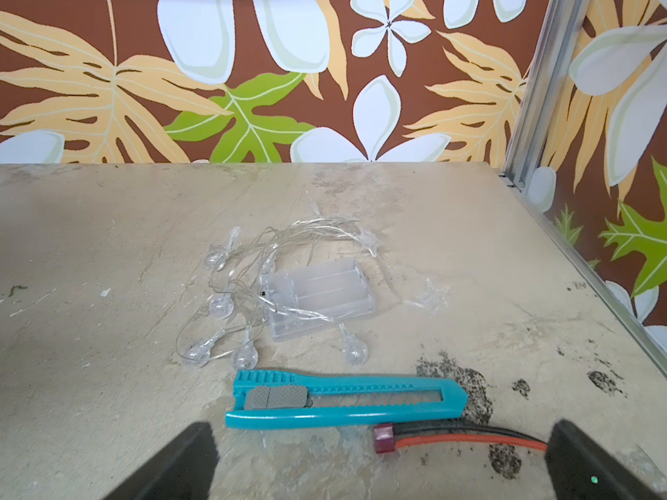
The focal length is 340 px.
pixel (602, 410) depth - 8 inches
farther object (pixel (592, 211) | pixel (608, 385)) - pixel (592, 211)
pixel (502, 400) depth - 8 inches
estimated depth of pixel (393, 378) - 8 inches
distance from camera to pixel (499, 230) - 14 inches
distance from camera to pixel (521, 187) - 19 inches
